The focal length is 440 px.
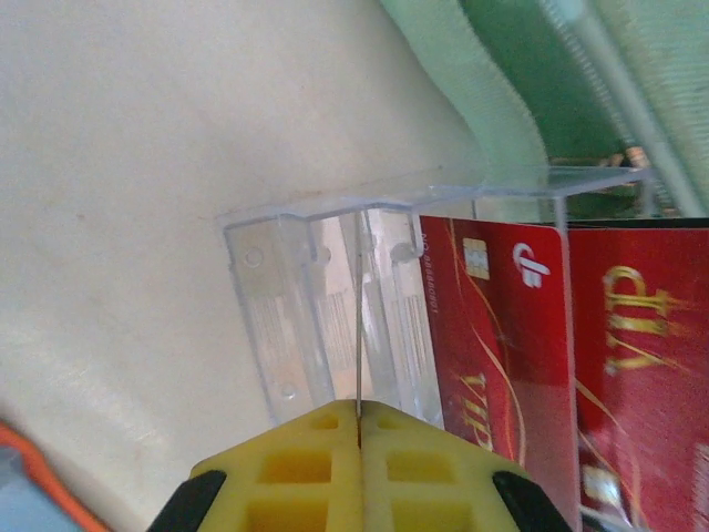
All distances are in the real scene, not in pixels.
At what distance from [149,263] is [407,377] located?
4.79 inches

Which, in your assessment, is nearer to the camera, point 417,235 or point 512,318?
point 512,318

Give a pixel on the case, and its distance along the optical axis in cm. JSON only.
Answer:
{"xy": [288, 310], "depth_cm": 18.3}

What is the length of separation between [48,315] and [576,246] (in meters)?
0.18

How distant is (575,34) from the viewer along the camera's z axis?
99mm

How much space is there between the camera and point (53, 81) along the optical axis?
5.72 inches

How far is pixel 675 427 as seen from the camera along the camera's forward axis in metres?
0.11

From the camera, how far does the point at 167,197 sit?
0.532ft

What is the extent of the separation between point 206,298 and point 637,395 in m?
0.15

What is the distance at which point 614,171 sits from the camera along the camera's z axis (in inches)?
4.40

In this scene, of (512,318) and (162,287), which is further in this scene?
(162,287)

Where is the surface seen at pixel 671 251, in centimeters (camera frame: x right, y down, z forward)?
(7.1, -0.3, 9.6)

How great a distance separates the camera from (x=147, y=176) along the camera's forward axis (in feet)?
0.52

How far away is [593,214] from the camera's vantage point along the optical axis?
120mm

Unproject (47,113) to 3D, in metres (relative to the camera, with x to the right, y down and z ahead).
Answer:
(-0.104, -0.052, 0.147)

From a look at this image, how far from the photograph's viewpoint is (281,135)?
6.54 inches

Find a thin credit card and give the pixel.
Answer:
(358, 321)

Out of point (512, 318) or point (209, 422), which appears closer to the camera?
point (512, 318)
